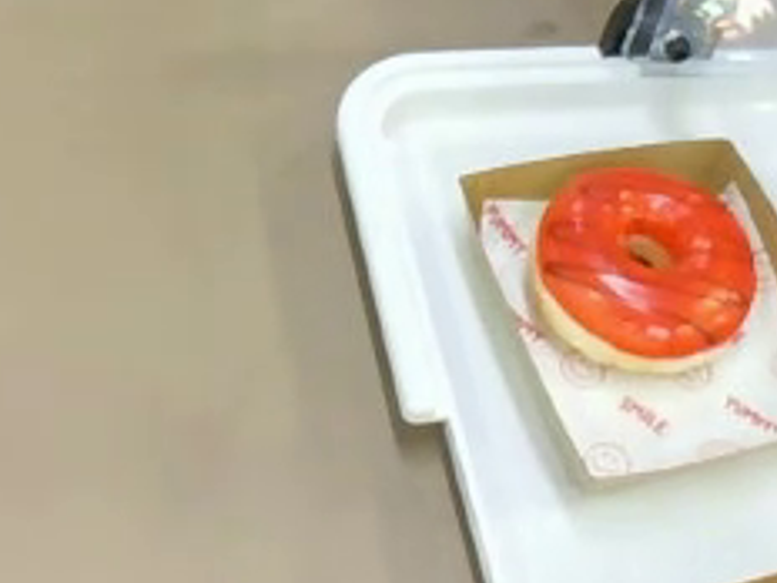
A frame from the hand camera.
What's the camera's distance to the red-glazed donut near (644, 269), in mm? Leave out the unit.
471
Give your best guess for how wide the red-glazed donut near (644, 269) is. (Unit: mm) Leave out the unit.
88
